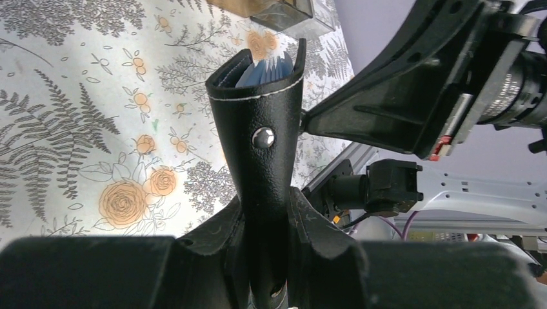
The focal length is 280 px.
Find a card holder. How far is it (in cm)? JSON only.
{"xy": [255, 109], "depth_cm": 7.6}
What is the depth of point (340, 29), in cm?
68.6
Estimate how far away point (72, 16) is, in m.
0.23
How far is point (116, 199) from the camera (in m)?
0.23
